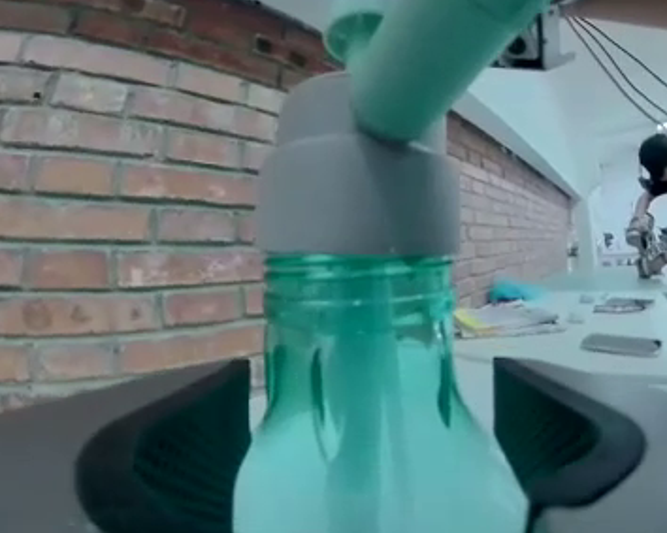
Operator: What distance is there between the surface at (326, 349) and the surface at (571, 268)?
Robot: 8.3 ft
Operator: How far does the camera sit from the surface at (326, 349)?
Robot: 0.3 ft
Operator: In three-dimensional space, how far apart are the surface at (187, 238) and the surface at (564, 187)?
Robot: 8.3 ft
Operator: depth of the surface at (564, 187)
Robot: 5.8 ft
